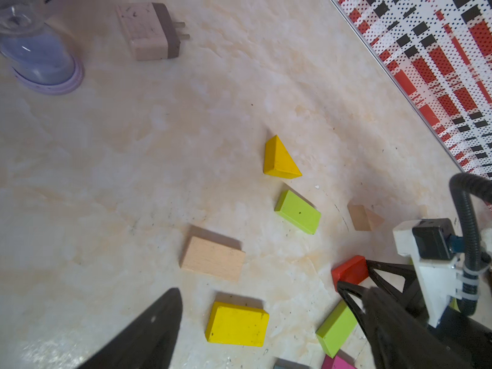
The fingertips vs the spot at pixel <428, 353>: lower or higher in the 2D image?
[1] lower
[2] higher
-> 2
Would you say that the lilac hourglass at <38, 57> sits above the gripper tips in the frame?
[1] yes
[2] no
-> 1
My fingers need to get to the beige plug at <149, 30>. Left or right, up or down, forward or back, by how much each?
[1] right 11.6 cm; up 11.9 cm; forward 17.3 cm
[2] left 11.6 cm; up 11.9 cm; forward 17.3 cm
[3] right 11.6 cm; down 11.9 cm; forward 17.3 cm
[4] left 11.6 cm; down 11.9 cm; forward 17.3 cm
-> 2
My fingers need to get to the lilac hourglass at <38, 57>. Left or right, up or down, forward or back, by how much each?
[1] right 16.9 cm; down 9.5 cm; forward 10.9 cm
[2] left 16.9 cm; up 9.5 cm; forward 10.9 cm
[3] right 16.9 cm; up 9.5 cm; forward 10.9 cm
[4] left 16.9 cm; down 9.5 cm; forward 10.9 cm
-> 2
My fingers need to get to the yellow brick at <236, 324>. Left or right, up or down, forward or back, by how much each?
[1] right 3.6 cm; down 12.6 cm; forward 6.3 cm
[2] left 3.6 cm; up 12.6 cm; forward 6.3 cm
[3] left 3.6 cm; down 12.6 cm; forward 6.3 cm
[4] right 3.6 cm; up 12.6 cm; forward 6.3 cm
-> 3
